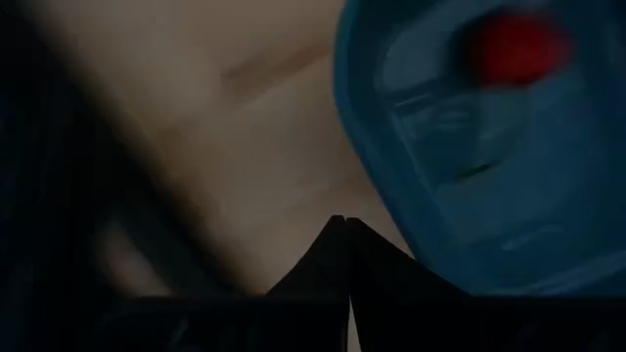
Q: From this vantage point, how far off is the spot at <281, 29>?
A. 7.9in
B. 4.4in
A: B.
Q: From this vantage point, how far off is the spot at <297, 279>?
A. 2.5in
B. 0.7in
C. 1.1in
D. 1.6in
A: A.
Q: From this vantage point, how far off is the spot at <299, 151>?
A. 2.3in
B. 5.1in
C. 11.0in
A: B.
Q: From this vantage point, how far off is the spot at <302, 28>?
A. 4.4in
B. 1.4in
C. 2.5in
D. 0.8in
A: A.
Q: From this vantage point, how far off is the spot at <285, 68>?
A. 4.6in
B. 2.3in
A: A.
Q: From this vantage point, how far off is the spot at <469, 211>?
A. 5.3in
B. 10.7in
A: A.
